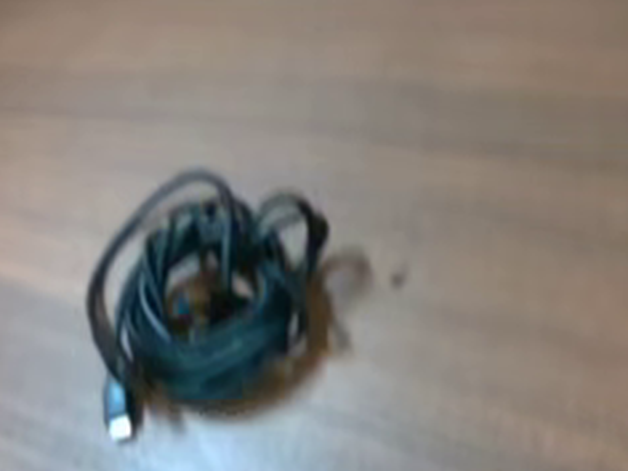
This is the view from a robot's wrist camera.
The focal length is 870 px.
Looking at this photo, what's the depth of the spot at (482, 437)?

Roughly 37 cm from the viewpoint.

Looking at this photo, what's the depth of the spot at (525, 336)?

Roughly 39 cm from the viewpoint.

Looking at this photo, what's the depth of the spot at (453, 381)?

Roughly 39 cm from the viewpoint.

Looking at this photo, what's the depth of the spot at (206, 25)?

Roughly 65 cm from the viewpoint.

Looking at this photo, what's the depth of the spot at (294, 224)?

Roughly 48 cm from the viewpoint.

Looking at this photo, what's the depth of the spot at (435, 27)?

Roughly 55 cm from the viewpoint.

